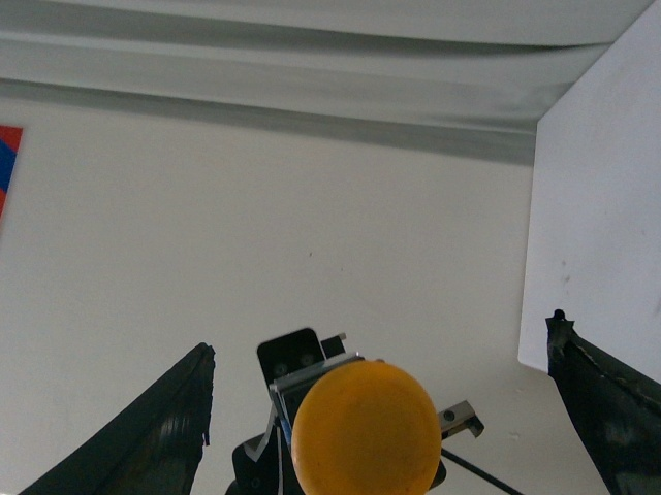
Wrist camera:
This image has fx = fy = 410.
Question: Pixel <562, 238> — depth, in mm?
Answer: 655 mm

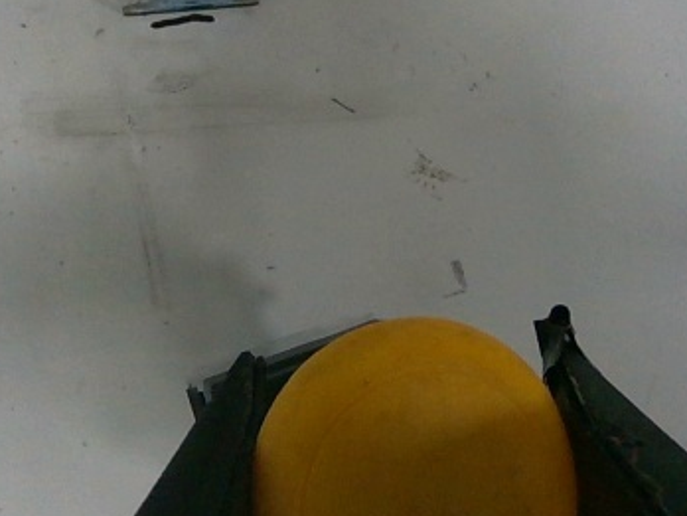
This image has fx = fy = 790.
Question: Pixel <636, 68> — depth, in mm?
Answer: 197 mm

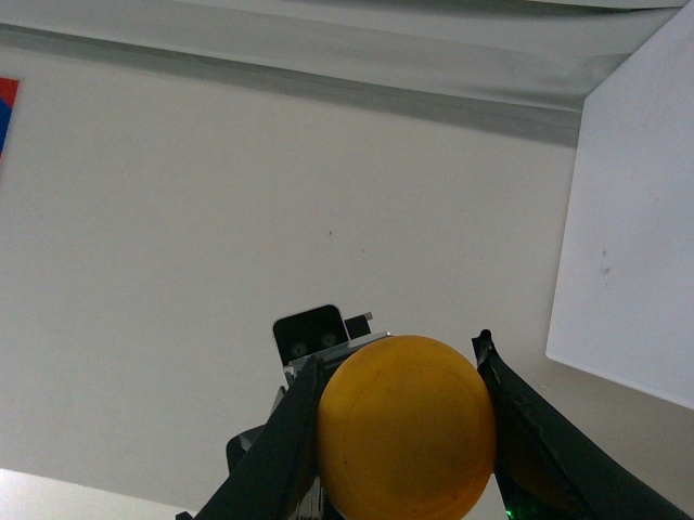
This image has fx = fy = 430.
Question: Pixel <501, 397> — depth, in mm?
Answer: 81 mm

